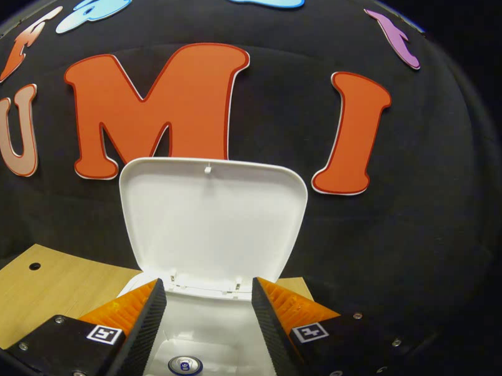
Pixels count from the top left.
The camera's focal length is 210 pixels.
<question>I want to know how far the lid located at [211, 219] is from the camera. [cm] Tell me briefly.</question>
<answer>Somewhere near 18.8 cm.</answer>
<question>I want to know how far point [124, 242] is from the camera. [cm] Tell me briefly.</question>
<answer>Somewhere near 39.8 cm.</answer>
<question>I want to know how far point [127, 243] is from the camera. [cm] Tell me briefly.</question>
<answer>Somewhere near 40.2 cm.</answer>
<question>I want to know how far point [269, 79] is from the camera. [cm] Tell me briefly.</question>
<answer>Somewhere near 28.3 cm.</answer>
<question>I want to know how far point [55, 102] is from the camera. [cm] Tell me briefly.</question>
<answer>Somewhere near 21.5 cm.</answer>
<question>I want to know how far point [322, 195] is from the camera. [cm] Tell me briefly.</question>
<answer>Somewhere near 40.8 cm.</answer>
<question>Give me the range from the camera to point [210, 93]. [cm] Tell me briefly.</question>
<answer>Roughly 27.5 cm from the viewpoint.</answer>
